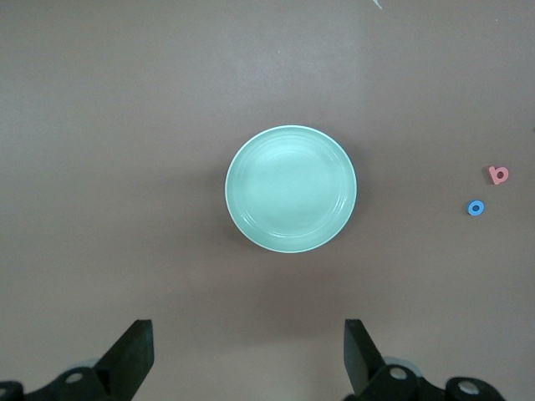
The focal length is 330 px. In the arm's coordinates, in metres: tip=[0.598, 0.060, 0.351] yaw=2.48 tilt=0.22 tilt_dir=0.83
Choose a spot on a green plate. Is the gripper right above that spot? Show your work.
Green plate: pixel (290, 185)
Spot straight below the gripper: (267, 174)
Error right in the picture ≈ 0.036 m
Error up in the picture ≈ -0.017 m
Picture right, in the arm's axes = (cos(yaw), sin(yaw)) = (cos(2.48), sin(2.48)) = (-0.789, 0.614)
Picture up, in the arm's axes = (-sin(yaw), cos(yaw)) = (-0.614, -0.789)
Move = error right × picture right + error up × picture up = 0.036 × (-0.789, 0.614) + (-0.017) × (-0.614, -0.789) = (-0.018, 0.036) m
Goal = tip + move = (0.598, 0.060) + (-0.018, 0.036) = (0.580, 0.096) m
Distance to move = √((-0.018)² + 0.036²) = 0.040 m
Lined up (within 0.02 m)? 0.040 ≥ 0.02, so no
